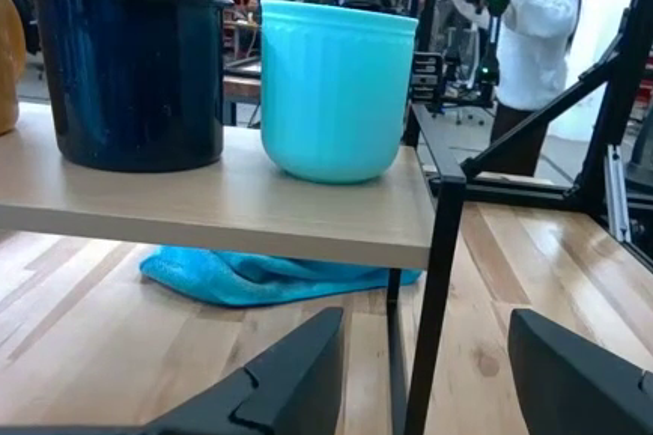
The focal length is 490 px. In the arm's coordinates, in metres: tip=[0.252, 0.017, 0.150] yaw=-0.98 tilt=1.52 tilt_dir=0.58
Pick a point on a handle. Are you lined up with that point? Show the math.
Handle: at (12, 17)
Spot straight below the gripper: below the picture
Gap right in the picture ~ -0.259 m
Gap up in the picture ~ 0.248 m
Picture right, in the arm's axes = (cos(yaw), sin(yaw)) = (cos(-0.98), sin(-0.98)) = (0.557, -0.830)
Picture up, in the arm's axes = (-sin(yaw), cos(yaw)) = (0.830, 0.557)
Move = gap right * picture right + gap up * picture up = -0.259 * (0.557, -0.830) + 0.248 * (0.830, 0.557) = (0.062, 0.353) m
Goal = tip + move = (0.252, 0.017) + (0.062, 0.353) = (0.314, 0.370) m
Distance to move = sqrt(0.062**2 + 0.353**2) = 0.358 m
Lined up (within 0.02 m)? 0.358 >= 0.02, so no
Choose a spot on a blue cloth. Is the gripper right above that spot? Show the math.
Blue cloth: at (229, 279)
Spot straight below the gripper: below the picture
Gap right in the picture ~ -0.139 m
Gap up in the picture ~ 0.300 m
Picture right, in the arm's axes = (cos(yaw), sin(yaw)) = (cos(-0.98), sin(-0.98)) = (0.557, -0.830)
Picture up, in the arm's axes = (-sin(yaw), cos(yaw)) = (0.830, 0.557)
Move = gap right * picture right + gap up * picture up = -0.139 * (0.557, -0.830) + 0.300 * (0.830, 0.557) = (0.172, 0.282) m
Goal = tip + move = (0.252, 0.017) + (0.172, 0.282) = (0.424, 0.299) m
Distance to move = sqrt(0.172**2 + 0.282**2) = 0.330 m
Lined up (within 0.02 m)? 0.330 >= 0.02, so no
